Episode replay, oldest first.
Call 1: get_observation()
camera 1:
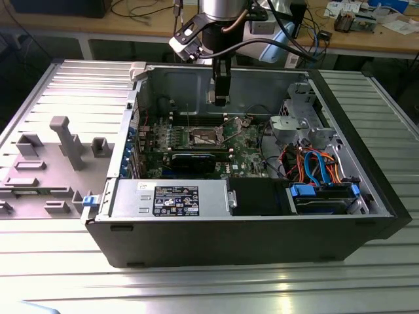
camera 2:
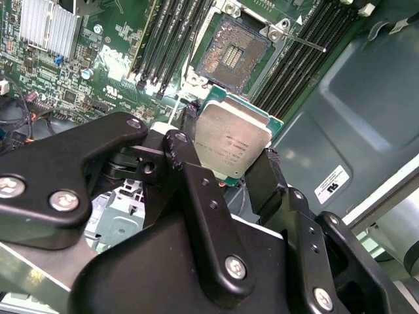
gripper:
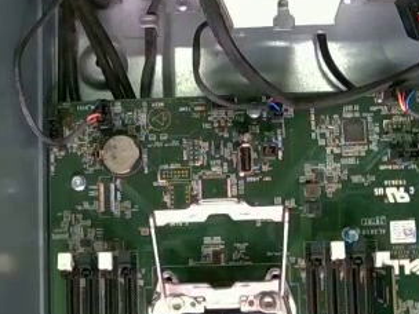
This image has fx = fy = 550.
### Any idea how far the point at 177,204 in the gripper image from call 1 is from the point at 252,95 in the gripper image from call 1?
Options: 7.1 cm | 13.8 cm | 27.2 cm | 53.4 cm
7.1 cm

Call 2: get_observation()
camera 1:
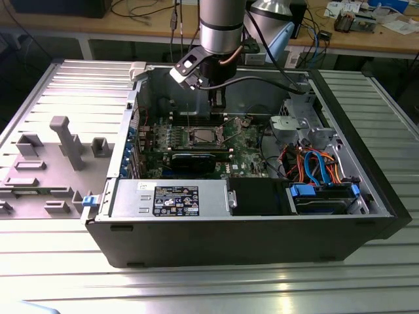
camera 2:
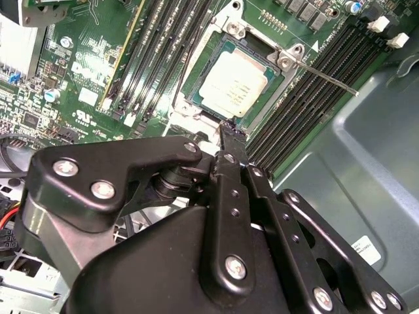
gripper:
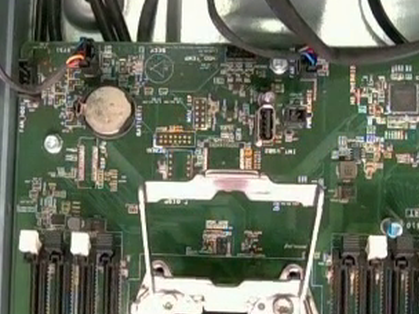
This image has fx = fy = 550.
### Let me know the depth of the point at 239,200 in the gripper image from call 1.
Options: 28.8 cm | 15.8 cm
28.8 cm

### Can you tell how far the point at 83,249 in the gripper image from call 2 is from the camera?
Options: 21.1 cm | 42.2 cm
21.1 cm

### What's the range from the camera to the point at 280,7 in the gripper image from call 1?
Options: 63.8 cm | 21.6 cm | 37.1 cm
21.6 cm

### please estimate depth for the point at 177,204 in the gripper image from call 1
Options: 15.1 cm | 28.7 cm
28.7 cm

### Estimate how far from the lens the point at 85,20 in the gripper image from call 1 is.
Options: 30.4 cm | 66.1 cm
30.4 cm

